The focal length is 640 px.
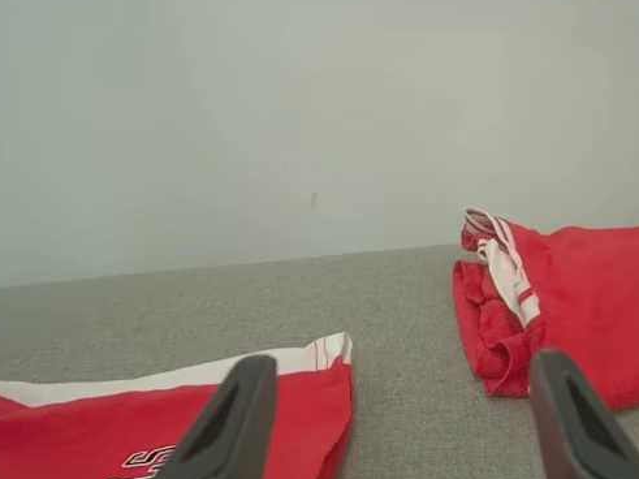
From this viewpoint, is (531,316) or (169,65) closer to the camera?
(531,316)

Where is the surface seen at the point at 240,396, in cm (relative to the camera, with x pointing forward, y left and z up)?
(9.7, 1.2, -2.4)

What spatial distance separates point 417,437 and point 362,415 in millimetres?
30

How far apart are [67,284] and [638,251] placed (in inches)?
15.72

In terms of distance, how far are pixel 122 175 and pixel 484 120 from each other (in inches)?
13.27

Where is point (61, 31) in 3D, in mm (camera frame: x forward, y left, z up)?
(599, 214, 173)

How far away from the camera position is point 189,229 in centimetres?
65.1

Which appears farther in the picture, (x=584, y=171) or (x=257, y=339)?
(x=584, y=171)

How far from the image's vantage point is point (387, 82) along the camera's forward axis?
22.41 inches

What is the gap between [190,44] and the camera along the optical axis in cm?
58.4

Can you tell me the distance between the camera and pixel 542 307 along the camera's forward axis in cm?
28.6

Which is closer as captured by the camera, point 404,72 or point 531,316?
point 531,316

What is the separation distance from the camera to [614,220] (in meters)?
0.580

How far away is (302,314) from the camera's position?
1.270 ft

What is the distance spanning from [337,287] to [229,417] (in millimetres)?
326

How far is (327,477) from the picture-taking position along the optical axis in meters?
0.244

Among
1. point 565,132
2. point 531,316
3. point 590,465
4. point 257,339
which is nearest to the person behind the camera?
point 590,465

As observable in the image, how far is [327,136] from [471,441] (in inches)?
15.10

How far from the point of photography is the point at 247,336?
0.372m

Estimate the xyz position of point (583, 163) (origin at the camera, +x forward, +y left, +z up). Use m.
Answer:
(0.566, -0.241, 0.071)

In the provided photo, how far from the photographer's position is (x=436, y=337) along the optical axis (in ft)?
1.099

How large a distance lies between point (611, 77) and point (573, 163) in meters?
0.080

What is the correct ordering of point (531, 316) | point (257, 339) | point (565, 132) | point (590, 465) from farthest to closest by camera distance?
point (565, 132), point (257, 339), point (531, 316), point (590, 465)
